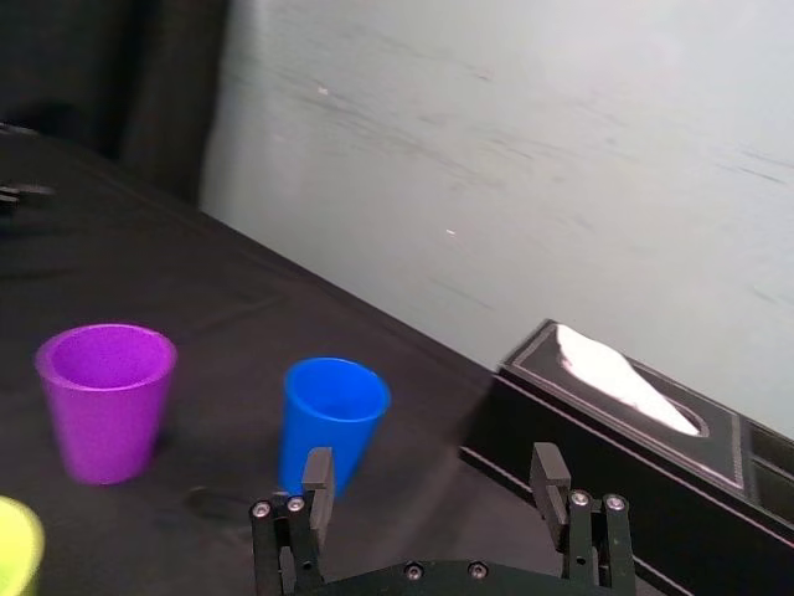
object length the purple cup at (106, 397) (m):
0.095
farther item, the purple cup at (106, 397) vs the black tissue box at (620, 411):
black tissue box
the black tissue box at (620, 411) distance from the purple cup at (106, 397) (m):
0.327
